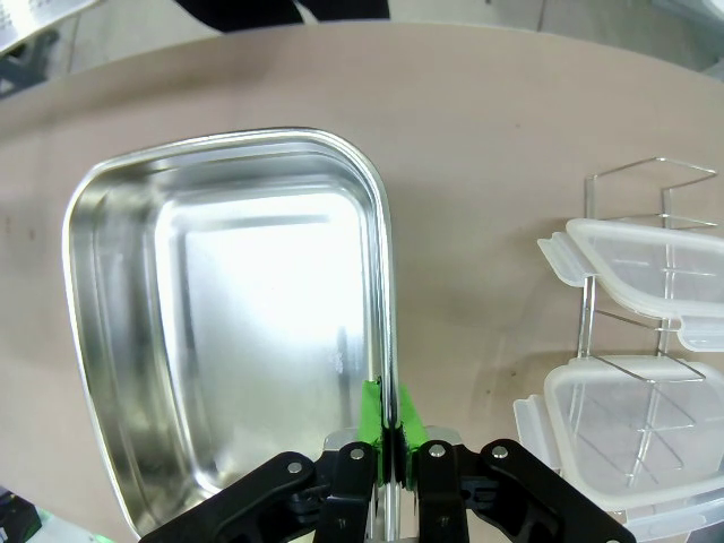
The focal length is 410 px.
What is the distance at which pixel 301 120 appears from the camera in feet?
1.076

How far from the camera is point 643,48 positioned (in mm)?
1029

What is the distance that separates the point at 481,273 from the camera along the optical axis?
12.67 inches

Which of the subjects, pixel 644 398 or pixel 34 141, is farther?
pixel 34 141

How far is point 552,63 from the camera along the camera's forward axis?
29.9 cm

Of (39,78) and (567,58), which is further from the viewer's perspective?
(39,78)

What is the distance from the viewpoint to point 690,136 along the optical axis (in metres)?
0.284

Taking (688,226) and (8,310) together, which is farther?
(8,310)

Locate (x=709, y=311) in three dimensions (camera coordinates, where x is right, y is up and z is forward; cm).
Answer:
(17.8, -1.5, 15.5)

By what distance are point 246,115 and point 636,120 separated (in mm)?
354

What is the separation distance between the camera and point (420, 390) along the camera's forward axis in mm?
335

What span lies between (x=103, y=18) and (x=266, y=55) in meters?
1.672

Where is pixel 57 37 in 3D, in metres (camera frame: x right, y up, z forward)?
(-1.439, 1.152, 1.285)

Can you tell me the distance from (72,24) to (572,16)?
6.848ft

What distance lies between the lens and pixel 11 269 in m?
0.382

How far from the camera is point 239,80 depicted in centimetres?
33.2
